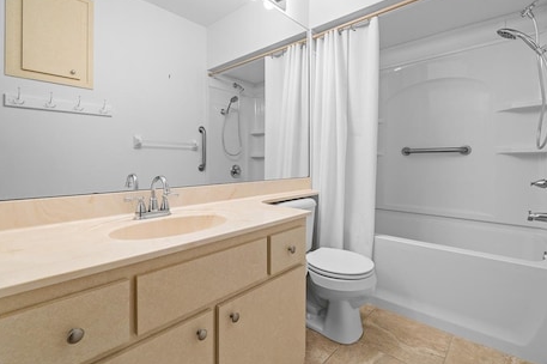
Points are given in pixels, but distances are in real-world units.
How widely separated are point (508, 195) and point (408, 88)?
3.98 feet

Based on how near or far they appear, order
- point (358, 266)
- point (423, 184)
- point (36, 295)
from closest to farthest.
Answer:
point (36, 295) < point (358, 266) < point (423, 184)

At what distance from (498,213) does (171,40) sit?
8.50 ft

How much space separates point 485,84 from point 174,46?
2.37m

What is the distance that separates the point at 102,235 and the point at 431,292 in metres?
1.72

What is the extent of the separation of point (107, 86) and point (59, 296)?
2.75ft

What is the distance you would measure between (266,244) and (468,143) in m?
2.13

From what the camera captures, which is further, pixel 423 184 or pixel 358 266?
pixel 423 184

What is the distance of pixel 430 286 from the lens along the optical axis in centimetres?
163

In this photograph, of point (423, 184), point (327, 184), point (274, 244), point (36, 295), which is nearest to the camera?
point (36, 295)

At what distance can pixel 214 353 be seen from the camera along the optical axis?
90 centimetres

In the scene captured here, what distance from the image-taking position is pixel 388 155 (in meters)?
2.66

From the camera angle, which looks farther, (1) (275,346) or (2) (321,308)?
(2) (321,308)

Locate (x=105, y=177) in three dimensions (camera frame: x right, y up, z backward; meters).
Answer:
(-0.68, 0.02, -1.13)

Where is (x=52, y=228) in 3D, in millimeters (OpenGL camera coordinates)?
(-754, -151, -968)

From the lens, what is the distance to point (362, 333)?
62.2 inches

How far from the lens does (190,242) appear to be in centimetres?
78

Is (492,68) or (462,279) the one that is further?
(492,68)

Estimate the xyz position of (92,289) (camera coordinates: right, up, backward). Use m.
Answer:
(-0.40, -0.24, -0.64)

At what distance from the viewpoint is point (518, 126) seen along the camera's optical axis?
6.45 ft

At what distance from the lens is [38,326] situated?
0.58 meters

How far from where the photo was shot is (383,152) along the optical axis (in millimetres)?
2677

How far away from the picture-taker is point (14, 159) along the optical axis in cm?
95
